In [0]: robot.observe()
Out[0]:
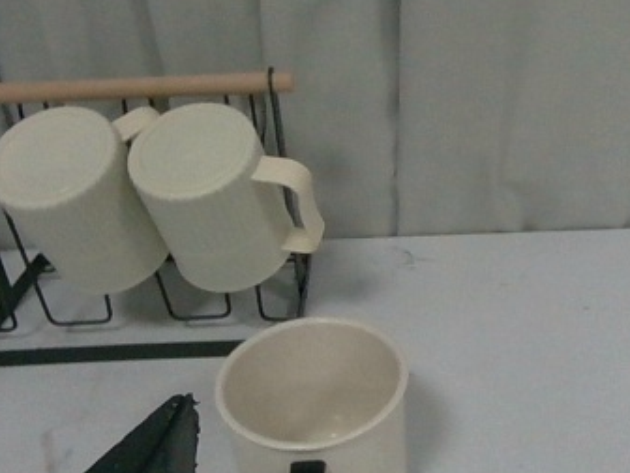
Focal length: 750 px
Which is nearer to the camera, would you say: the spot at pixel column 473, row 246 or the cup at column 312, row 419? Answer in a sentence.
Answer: I'd say the cup at column 312, row 419.
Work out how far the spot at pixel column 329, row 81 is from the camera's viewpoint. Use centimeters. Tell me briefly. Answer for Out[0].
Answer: Close to 54 cm.
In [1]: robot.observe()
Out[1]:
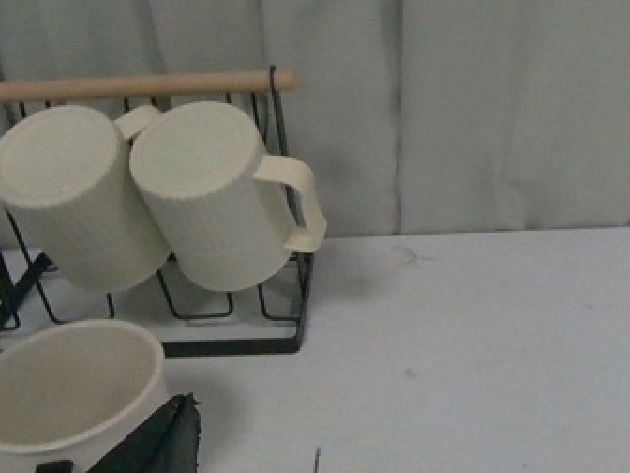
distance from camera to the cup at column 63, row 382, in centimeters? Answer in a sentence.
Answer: The camera is 43 cm from the cup at column 63, row 382.
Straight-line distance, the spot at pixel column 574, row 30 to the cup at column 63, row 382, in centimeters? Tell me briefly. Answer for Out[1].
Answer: About 39 cm apart.
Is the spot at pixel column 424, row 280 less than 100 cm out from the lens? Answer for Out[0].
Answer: Yes.
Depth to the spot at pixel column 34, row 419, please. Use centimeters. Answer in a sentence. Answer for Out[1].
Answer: It's 41 cm away.
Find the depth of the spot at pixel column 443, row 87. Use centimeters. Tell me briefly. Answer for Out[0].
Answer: Depth: 53 cm.
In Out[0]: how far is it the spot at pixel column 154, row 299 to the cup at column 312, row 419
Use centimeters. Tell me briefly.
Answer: Close to 18 cm.
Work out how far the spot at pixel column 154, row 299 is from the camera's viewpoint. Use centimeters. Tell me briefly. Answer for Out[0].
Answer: Roughly 57 cm.
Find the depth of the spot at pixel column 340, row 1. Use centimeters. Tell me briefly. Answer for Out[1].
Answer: Maybe 50 cm.
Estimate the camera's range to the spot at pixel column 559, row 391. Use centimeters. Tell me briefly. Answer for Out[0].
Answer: About 46 cm from the camera.
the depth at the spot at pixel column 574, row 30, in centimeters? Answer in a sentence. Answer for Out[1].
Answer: The camera is 50 cm from the spot at pixel column 574, row 30.
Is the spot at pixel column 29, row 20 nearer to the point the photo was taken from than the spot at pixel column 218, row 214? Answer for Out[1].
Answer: No.
